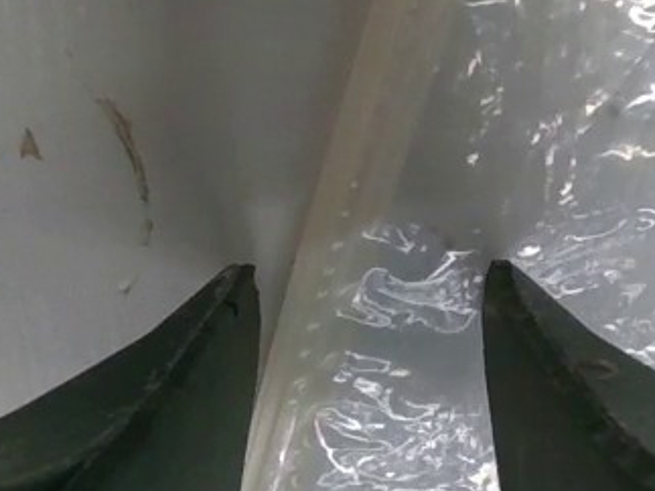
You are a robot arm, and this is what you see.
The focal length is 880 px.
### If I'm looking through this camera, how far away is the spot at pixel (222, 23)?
Close to 5.5 in.

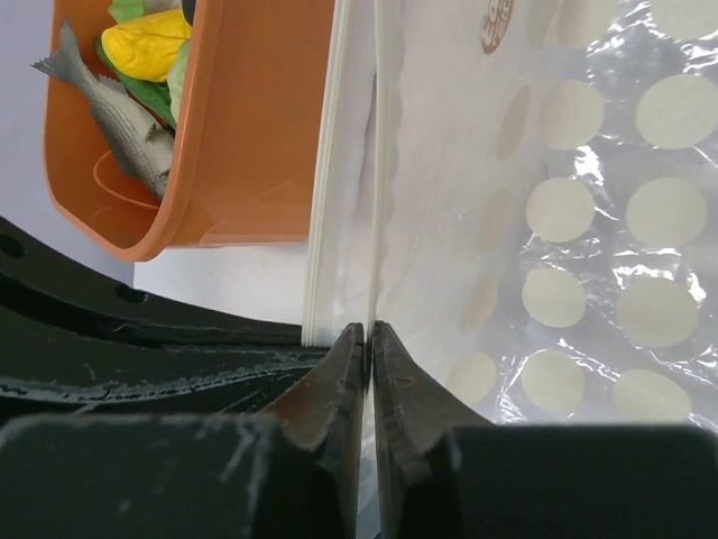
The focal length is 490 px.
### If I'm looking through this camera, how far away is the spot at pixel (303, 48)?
Close to 12.3 in.

